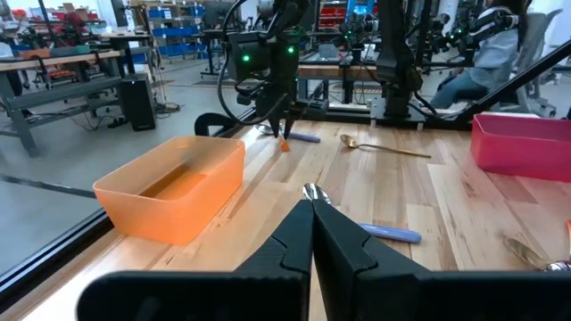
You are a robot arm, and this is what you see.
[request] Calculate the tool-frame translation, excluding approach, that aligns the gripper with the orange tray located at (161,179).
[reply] left: 20.8 centimetres, down: 12.3 centimetres
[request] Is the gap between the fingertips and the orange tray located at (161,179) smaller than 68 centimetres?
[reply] yes
